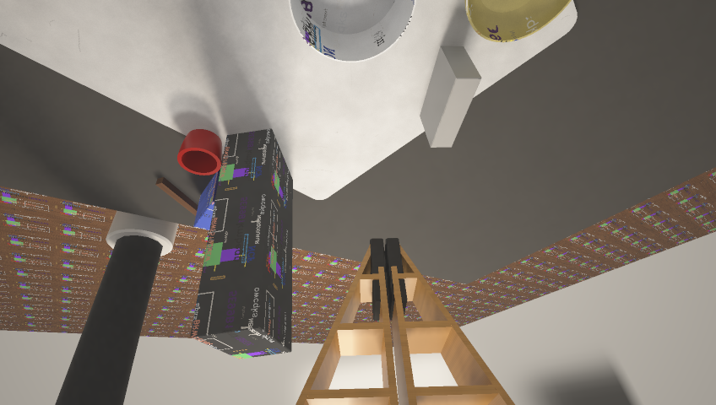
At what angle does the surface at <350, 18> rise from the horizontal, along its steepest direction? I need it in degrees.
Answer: 0
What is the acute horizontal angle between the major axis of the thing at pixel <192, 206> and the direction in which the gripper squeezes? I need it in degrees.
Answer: 76
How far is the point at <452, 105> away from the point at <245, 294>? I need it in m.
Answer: 0.25
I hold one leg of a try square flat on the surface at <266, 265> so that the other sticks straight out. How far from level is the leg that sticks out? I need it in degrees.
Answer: 1
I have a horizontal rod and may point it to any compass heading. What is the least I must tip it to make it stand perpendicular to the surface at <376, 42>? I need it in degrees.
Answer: 3
